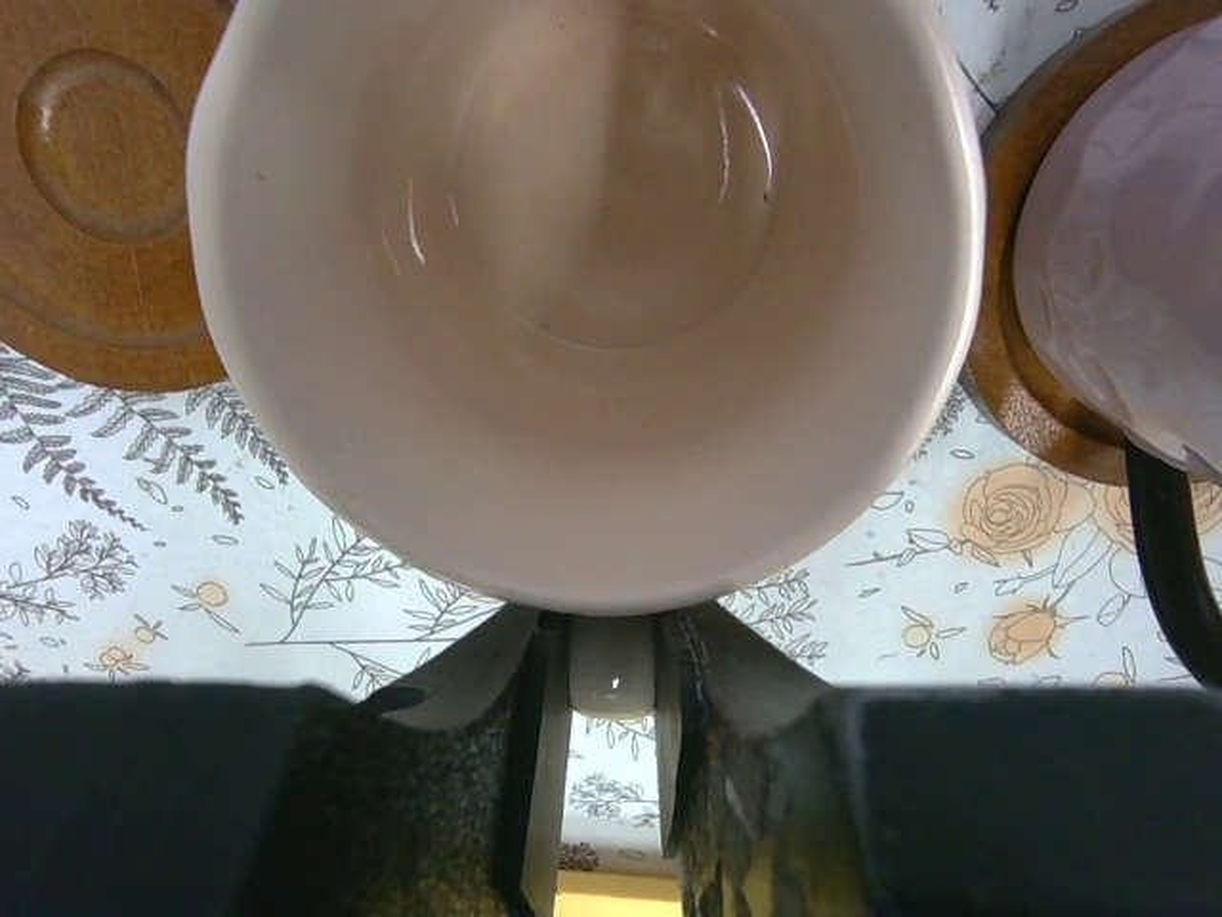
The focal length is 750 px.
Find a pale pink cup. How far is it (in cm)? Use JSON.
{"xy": [583, 287], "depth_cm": 14.8}
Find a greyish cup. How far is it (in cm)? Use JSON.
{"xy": [1125, 249], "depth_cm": 12.1}
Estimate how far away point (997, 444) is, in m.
0.190
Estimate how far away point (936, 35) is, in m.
0.076
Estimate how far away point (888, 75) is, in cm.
8.3
